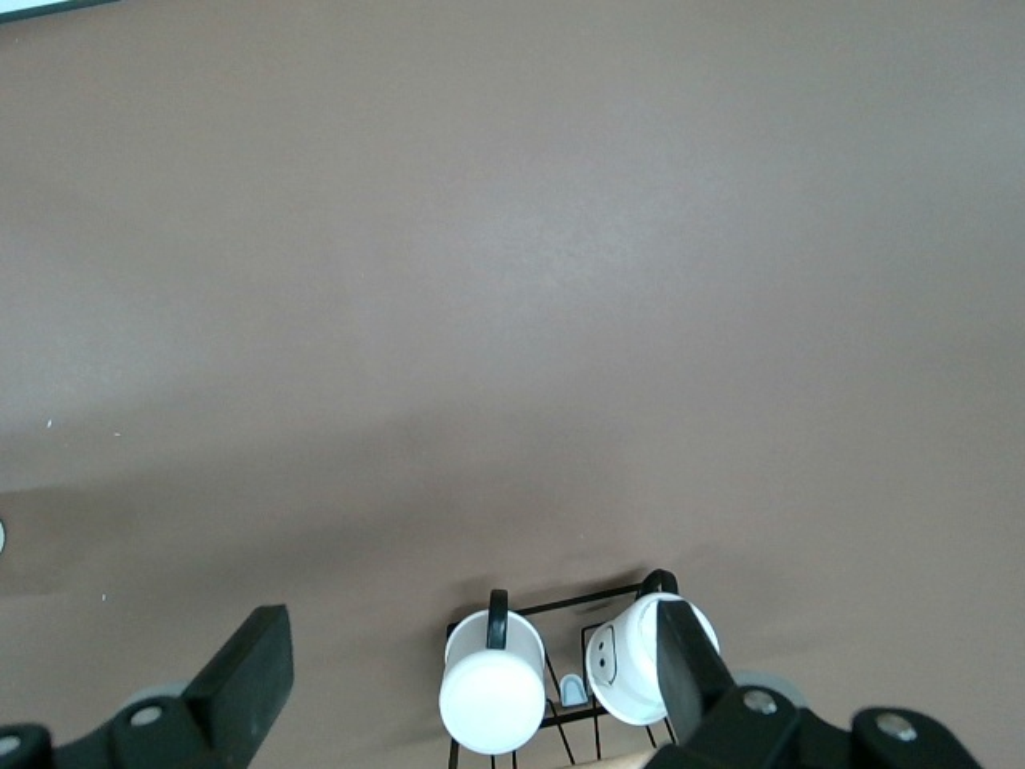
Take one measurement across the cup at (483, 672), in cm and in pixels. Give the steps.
Physical size ~ 7.9 cm
Opposite edges: (444, 672), (542, 672)
Size in pixels = 542 - 444 = 98 px
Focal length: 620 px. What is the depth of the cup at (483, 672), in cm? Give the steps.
Distance = focal length * physical size / size in pixels = 620 * 7.9 / 98 = 50.0 cm
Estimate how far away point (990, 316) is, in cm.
63.5
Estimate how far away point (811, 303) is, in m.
0.63
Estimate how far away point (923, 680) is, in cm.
68.3
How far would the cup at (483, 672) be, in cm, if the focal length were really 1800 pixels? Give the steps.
Distance = focal length * physical size / size in pixels = 1800 * 7.9 / 98 = 145.1 cm
